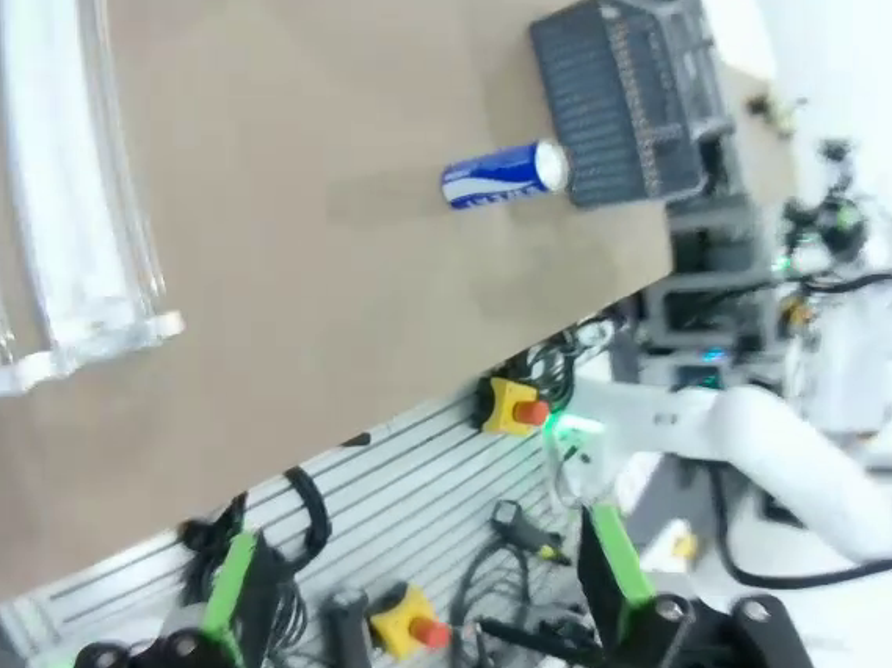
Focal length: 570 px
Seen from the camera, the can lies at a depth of 53.4 centimeters.
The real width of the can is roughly 5.2 centimeters.
